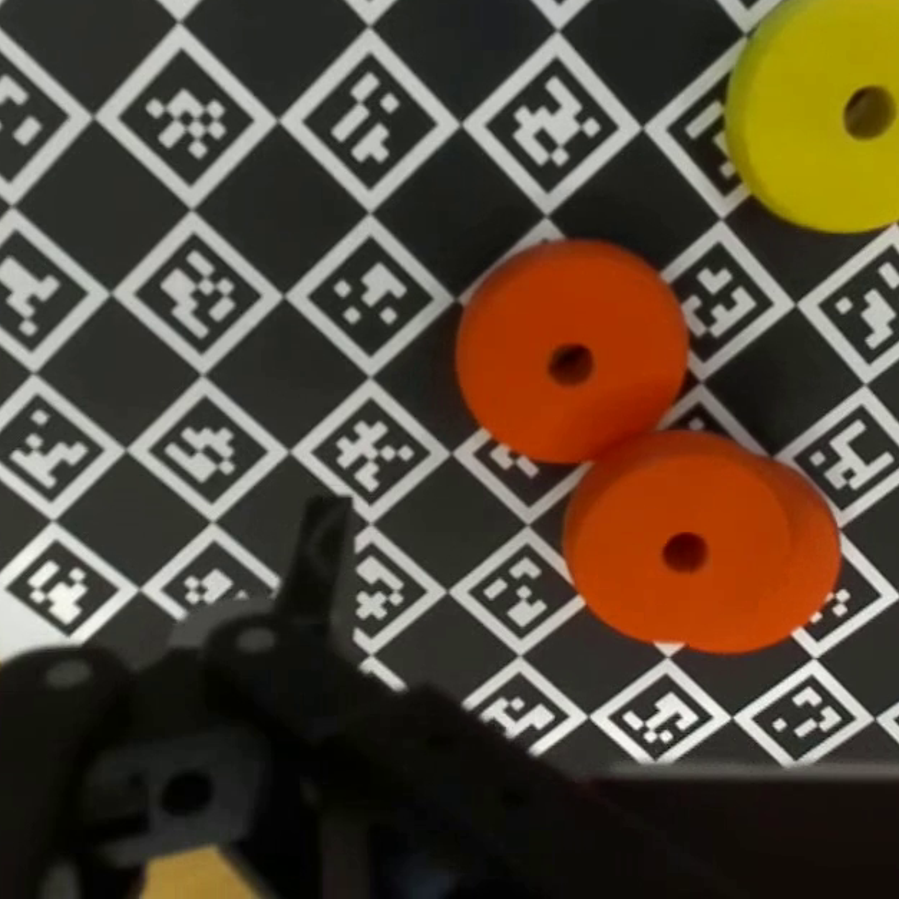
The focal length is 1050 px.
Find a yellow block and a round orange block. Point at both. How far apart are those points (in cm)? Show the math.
Yellow block: pixel (855, 115), depth ≈ 15.8 cm
Round orange block: pixel (574, 344), depth ≈ 17.4 cm
Offset across the image ≈ 5.3 cm
Depth offset = 17.4 - 15.8 = 1.6 cm
Total distance = √(offset across the image² + depth offset²) = √(5.3² + 1.6²) = 5.5 cm
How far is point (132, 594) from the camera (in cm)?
19.3
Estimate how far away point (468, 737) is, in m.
0.09
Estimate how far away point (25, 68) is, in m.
0.16
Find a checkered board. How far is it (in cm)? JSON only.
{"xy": [96, 141], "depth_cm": 16.3}
